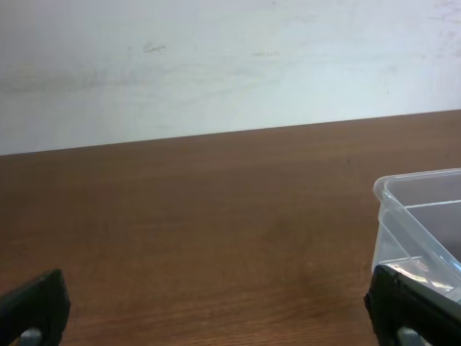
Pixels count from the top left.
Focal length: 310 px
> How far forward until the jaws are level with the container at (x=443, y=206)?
6.7 inches
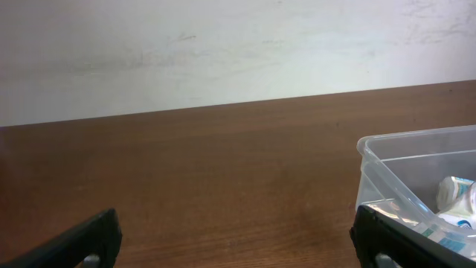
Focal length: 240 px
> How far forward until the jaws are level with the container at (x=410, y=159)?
6.7 inches
